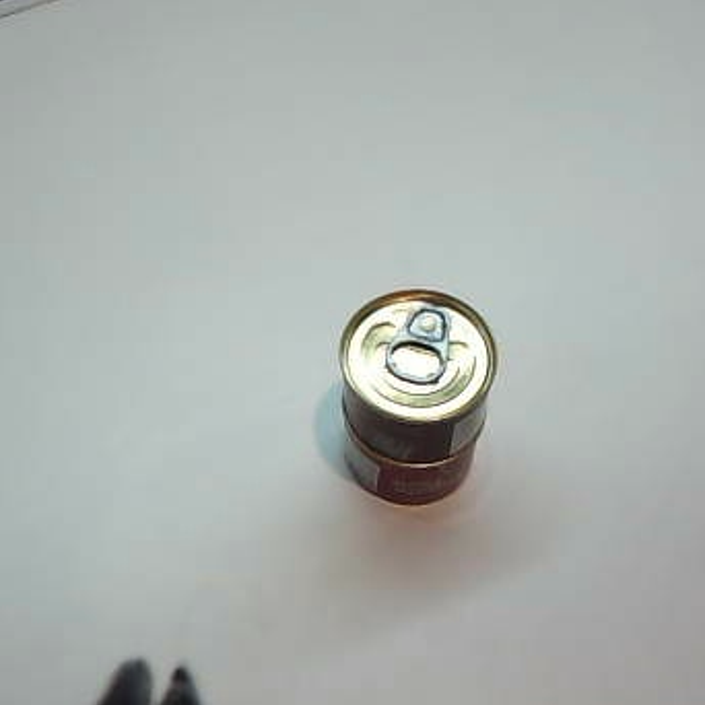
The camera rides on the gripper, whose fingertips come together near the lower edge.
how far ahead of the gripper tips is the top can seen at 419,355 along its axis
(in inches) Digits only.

8.5

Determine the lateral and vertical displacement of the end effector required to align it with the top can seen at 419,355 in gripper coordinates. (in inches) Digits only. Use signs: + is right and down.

(2.7, 3.4)

